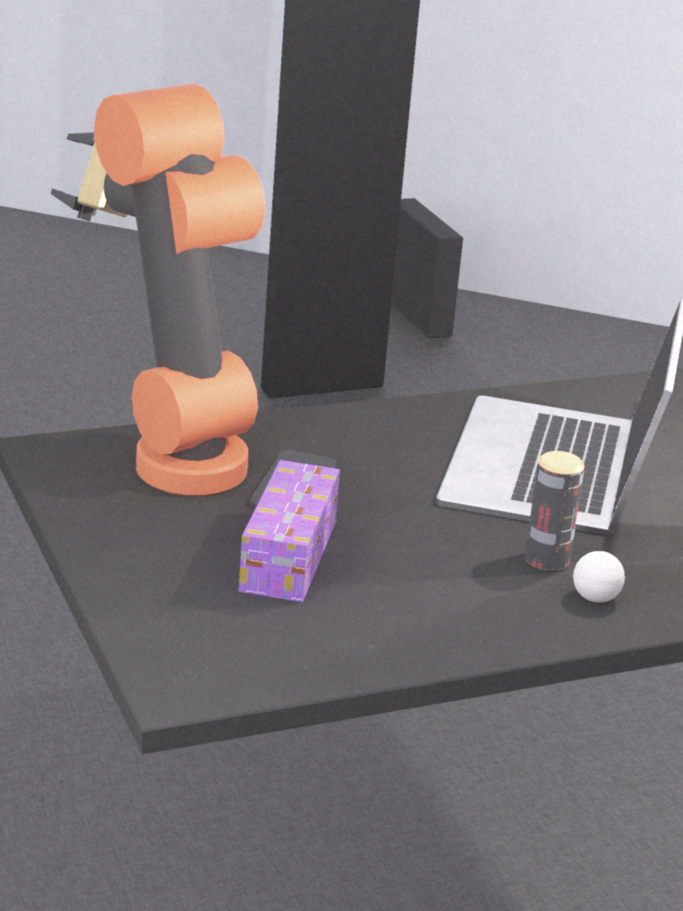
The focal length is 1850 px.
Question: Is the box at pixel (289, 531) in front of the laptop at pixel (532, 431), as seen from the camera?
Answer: Yes

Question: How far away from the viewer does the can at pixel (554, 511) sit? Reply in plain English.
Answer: That's 2.10 m.

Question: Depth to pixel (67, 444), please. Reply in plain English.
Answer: 2.33 m from the camera.

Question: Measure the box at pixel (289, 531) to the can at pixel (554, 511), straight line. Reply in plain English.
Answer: About 0.31 m, straight-line.

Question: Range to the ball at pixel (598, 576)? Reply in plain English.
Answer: Roughly 2.05 m from the viewpoint.

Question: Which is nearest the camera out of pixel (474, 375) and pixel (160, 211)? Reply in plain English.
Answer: Pretty sure it's pixel (160, 211).

